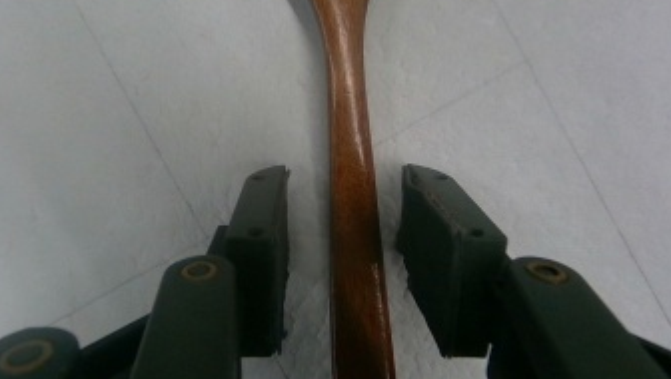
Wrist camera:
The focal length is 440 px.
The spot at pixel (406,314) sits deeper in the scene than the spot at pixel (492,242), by 4 cm.
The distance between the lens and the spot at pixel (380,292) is 9 cm.
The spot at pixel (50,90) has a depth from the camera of 10 cm.
